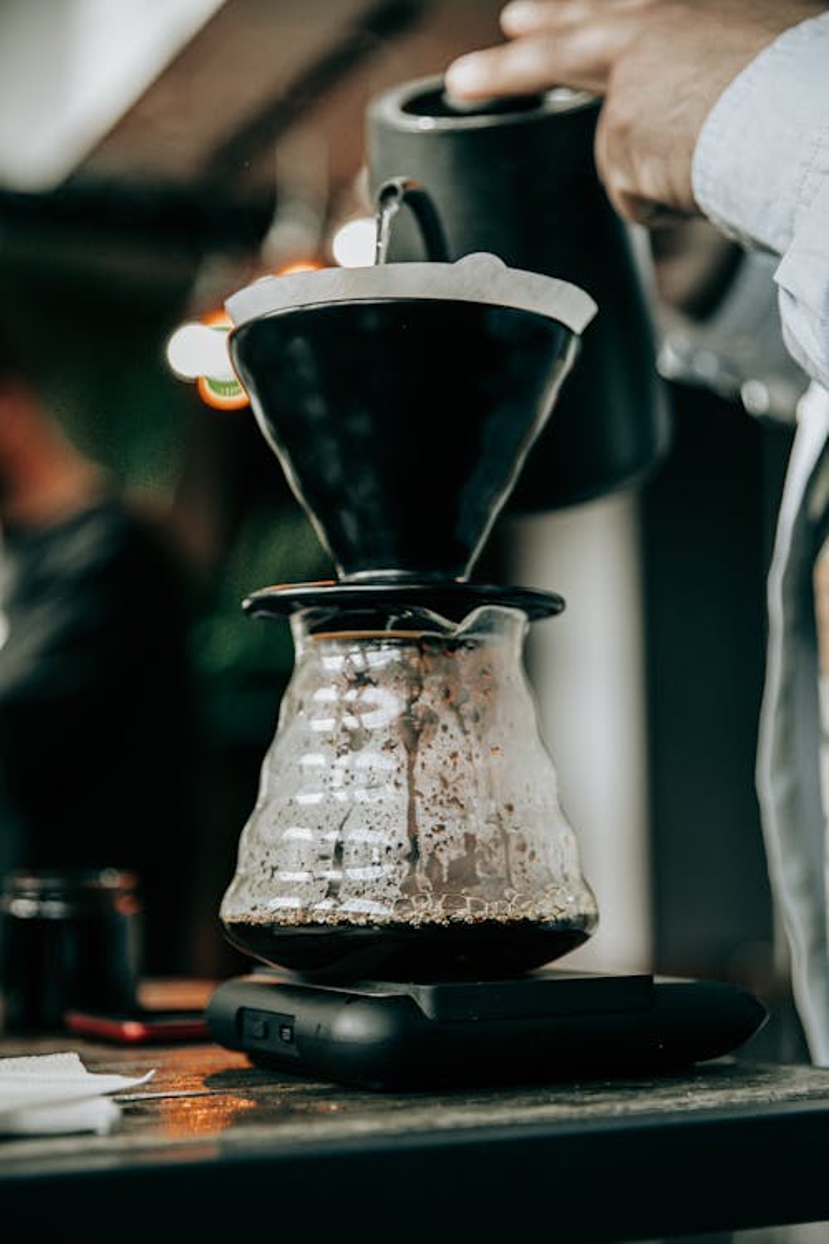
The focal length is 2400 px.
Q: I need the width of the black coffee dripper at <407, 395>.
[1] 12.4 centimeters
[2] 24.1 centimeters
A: 1
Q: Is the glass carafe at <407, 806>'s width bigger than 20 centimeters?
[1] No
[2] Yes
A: 1
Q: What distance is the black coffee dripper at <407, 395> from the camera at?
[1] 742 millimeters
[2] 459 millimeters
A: 1
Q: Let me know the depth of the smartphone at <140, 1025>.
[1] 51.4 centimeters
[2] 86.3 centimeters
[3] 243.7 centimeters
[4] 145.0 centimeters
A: 2
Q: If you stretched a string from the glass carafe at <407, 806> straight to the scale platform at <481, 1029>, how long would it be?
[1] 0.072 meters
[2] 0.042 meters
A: 1
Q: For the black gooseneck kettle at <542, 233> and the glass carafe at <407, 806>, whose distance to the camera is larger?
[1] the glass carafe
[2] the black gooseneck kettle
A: 2
